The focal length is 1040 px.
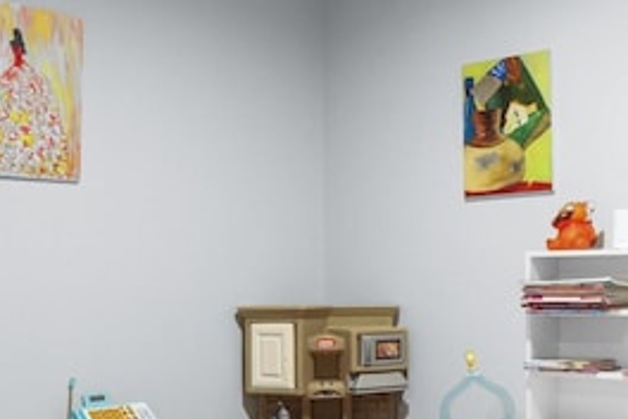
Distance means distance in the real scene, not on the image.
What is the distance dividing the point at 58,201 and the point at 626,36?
6.60ft

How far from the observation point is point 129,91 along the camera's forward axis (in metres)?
3.86

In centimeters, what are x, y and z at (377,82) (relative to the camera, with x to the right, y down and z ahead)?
(26, -52, 432)

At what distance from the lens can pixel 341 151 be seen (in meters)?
4.44

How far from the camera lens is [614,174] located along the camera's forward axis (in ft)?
11.6

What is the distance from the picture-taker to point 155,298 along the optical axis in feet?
12.7

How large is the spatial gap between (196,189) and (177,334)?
56 cm

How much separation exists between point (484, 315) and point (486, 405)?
0.35 meters

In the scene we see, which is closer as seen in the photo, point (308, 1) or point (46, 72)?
point (46, 72)

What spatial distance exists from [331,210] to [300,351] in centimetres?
79

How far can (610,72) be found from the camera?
356 centimetres

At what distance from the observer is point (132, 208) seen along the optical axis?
3830 millimetres

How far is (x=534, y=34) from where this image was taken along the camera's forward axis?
3.79 metres

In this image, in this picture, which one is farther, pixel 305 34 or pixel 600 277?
pixel 305 34

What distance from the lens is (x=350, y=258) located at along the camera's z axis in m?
4.36

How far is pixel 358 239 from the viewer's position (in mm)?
4333

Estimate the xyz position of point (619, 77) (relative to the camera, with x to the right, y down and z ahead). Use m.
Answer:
(1.05, -0.46, 3.54)

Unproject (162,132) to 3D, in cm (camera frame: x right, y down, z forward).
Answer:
(-55, -28, 395)

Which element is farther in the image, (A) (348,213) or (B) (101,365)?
(A) (348,213)

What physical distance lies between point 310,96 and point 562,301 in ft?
5.29

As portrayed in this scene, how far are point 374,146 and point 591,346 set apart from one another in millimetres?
1285
